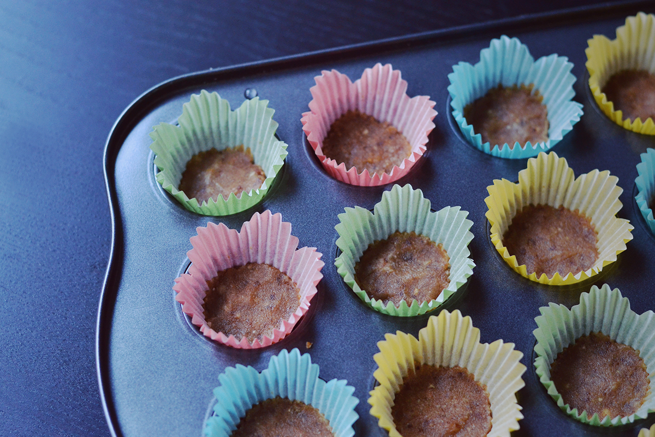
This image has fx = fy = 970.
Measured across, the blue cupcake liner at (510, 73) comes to 0.051 meters.
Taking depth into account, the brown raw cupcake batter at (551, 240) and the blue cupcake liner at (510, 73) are 0.068 meters apart.
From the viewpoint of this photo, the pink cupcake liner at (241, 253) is 0.331 meters away.
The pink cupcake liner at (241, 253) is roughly 0.050 meters across.
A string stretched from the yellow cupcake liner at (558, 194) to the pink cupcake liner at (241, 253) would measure 0.114 meters.
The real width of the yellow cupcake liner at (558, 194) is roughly 0.052 meters.
